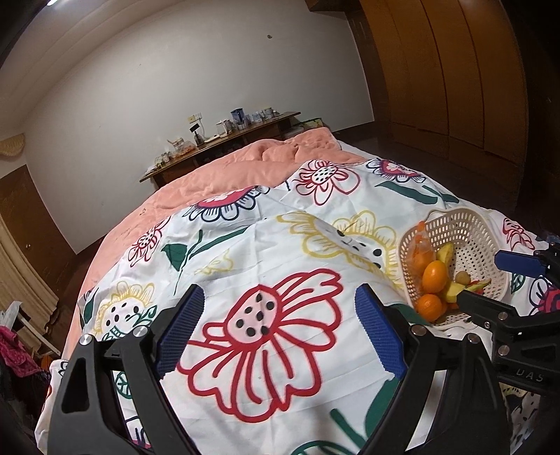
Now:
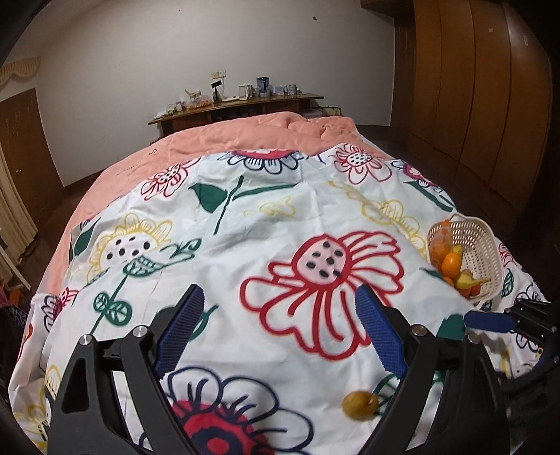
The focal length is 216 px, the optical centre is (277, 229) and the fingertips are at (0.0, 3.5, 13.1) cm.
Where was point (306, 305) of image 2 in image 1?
[229, 366]
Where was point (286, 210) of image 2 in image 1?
[223, 265]
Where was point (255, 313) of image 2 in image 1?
[186, 374]
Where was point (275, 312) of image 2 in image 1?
[201, 373]
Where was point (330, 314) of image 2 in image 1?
[251, 376]
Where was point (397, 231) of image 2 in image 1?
[348, 260]
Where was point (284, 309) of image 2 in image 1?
[210, 370]
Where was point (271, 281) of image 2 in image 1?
[203, 343]
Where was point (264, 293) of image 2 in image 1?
[195, 356]
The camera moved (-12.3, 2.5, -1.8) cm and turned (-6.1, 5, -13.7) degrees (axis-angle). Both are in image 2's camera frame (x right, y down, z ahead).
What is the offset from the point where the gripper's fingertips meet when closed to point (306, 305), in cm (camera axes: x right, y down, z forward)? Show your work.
Match in image 1: (229, 366)
Lens distortion: too large to triangulate
Depth by eye: about 20.8 cm
Right of the camera: about 2.9 cm
Down from the camera: about 7.7 cm
Offset = (right, down, depth) - fingertips = (2.9, 7.7, 20.8) - (0.0, 3.5, 13.1) = (2.9, 4.2, 7.7) cm
Between the fingers? no
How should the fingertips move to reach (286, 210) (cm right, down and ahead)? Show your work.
Match in image 1: (223, 265)
Lens distortion: small
Without the rotation = (223, 265) rotated by (6.1, -5, 13.7) degrees = (199, 226)
Shift in x = 199 - 286 = -87 px
Pixels from centre = 199 - 277 = -78 px
Depth = (focal length * move right - pixels from centre * move ahead) / shift = (216 * (-12.3) - (-78) * (-1.8)) / (-87) = (-2656.8 - 140.4) / (-87) = -2797.2 / (-87) = 32.2 cm
Right of the camera = (x - centre x) * depth / focal length = (286 - 277) * 32.2 / 216 = 1.3 cm
Down from the camera = (y - centre y) * depth / focal length = (210 - 229) * 32.2 / 216 = -2.8 cm
Offset = (right, down, depth) - fingertips = (1.3, -2.8, 32.2) - (0.0, 3.5, 13.1) = (1.3, -6.3, 19.1) cm
Between the fingers? no
